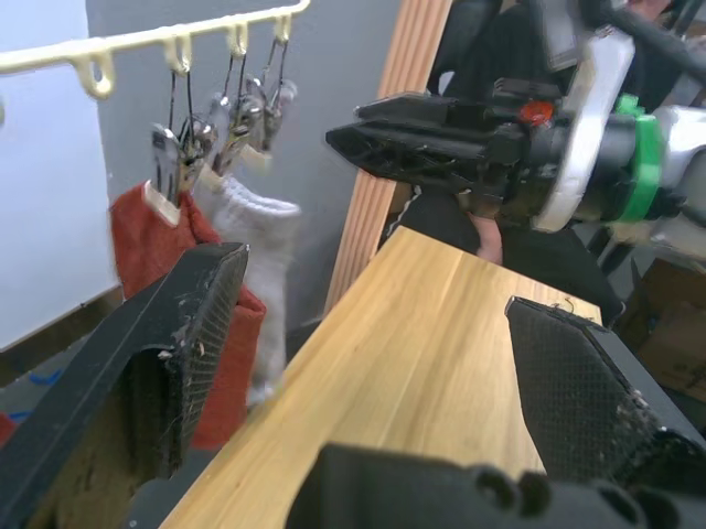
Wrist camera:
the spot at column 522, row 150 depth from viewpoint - 18 cm
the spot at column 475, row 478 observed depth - 5 cm
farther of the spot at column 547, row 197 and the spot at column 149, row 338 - the spot at column 547, row 197
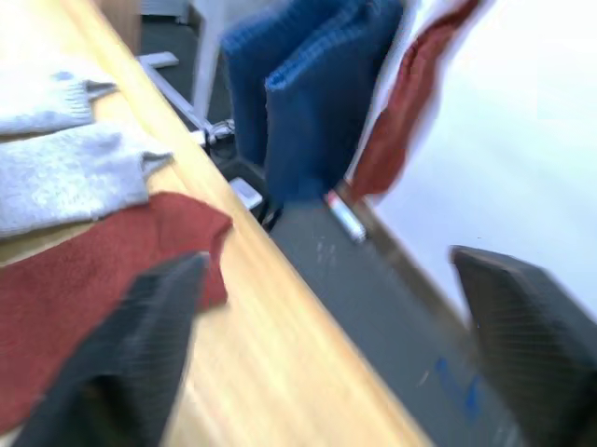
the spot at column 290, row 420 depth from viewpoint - 22 cm
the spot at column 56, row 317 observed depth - 21 cm
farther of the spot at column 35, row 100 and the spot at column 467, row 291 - the spot at column 35, row 100
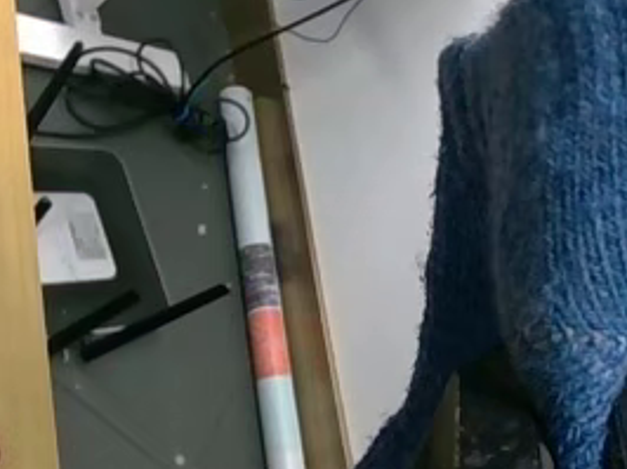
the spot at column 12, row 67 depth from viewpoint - 34 cm
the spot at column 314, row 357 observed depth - 129 cm
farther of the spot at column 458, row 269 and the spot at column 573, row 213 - the spot at column 458, row 269
